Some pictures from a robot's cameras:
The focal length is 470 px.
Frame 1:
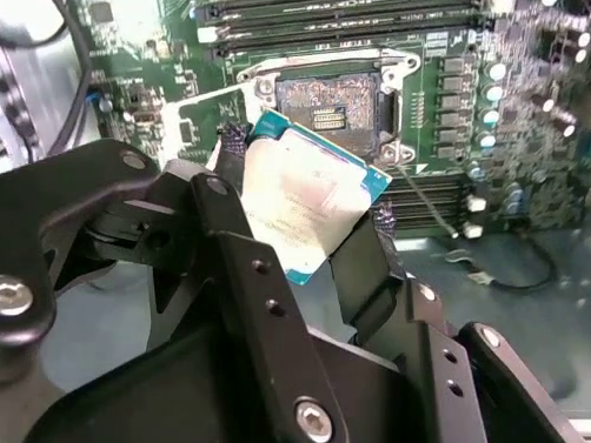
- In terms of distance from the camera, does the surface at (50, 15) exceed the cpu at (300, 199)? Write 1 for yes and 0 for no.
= 1
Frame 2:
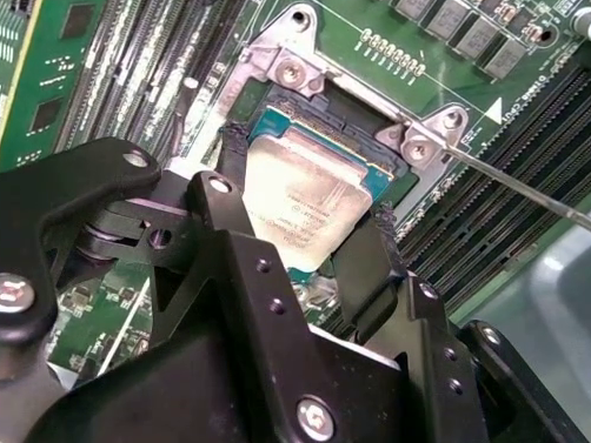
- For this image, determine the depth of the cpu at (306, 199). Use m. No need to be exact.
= 0.15
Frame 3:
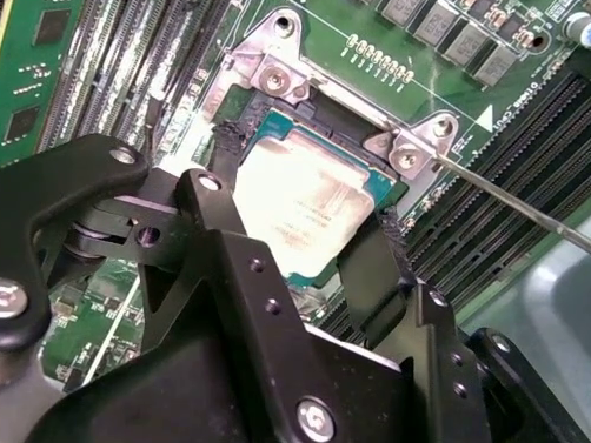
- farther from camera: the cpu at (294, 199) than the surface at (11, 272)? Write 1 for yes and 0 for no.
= 1
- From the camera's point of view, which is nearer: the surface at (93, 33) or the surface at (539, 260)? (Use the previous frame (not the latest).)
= surface at (93, 33)
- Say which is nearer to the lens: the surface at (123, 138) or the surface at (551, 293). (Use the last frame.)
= surface at (123, 138)
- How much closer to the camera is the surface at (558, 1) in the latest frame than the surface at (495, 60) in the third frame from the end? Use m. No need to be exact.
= 0.14
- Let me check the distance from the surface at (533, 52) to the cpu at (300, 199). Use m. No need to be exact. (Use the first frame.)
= 0.19
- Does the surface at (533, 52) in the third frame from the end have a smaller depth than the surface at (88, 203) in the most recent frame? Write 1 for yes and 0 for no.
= 0
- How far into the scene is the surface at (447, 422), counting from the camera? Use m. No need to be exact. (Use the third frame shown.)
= 0.08
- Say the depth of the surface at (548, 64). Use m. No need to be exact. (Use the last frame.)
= 0.13
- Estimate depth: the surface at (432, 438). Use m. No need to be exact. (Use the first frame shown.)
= 0.07
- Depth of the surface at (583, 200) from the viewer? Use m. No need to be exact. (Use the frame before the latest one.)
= 0.16
